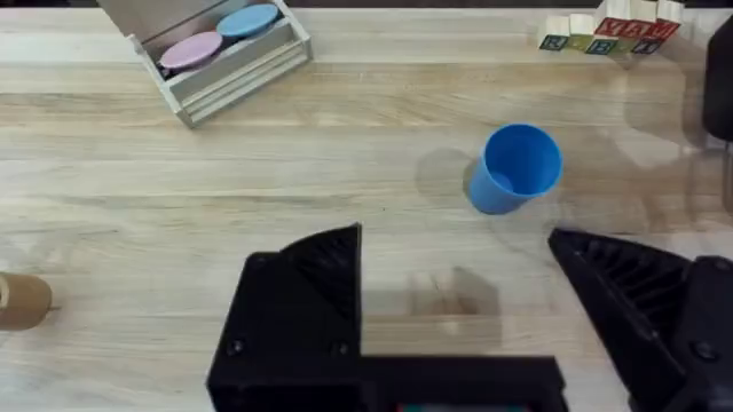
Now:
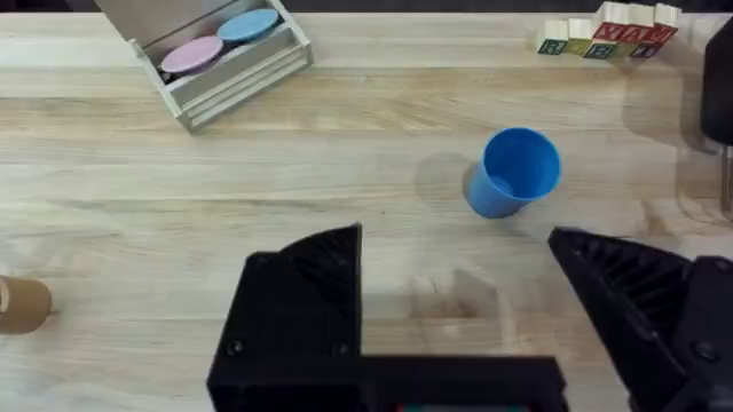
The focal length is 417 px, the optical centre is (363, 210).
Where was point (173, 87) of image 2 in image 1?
[173, 83]
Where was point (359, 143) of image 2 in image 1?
[359, 139]
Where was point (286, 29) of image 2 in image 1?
[286, 24]
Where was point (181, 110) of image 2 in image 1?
[180, 106]
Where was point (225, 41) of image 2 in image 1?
[224, 37]
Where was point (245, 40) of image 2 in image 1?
[245, 36]
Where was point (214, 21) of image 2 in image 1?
[214, 16]
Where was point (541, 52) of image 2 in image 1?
[542, 47]
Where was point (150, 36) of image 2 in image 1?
[149, 31]
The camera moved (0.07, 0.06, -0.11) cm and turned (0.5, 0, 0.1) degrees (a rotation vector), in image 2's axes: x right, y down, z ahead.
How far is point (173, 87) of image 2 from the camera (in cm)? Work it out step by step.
In image 1: (173, 83)
Lens distortion: small
Without the rotation = (173, 83) rotated by (-0.5, 0, -0.1) degrees = (173, 87)
Parallax in x = 173 - 173 = 0 px, too small to triangulate
Depth by eye: about 54.0 cm
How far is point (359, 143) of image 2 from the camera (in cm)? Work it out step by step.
In image 1: (359, 139)
Lens distortion: small
Without the rotation = (359, 139) rotated by (-0.5, 0, -0.1) degrees = (359, 143)
Parallax in x = 359 - 359 = 0 px, too small to triangulate
Depth by eye: about 52.3 cm
